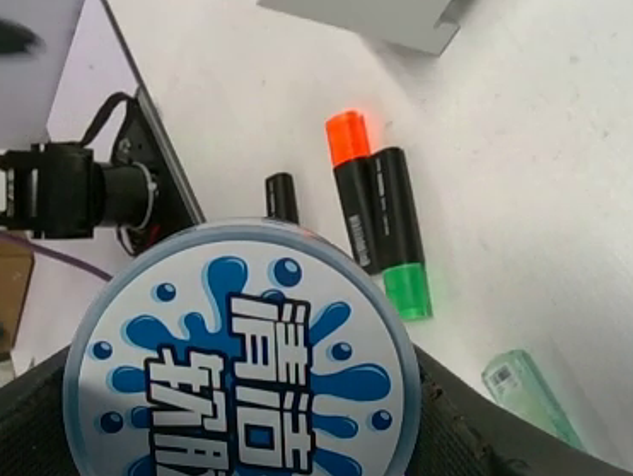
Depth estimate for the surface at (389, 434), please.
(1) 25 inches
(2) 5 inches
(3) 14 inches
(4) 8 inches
(2)
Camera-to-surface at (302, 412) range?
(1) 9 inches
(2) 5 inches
(2)
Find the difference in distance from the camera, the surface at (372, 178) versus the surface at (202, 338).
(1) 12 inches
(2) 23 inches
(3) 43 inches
(1)
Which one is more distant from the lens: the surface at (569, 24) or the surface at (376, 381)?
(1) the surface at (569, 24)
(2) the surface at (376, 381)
(1)
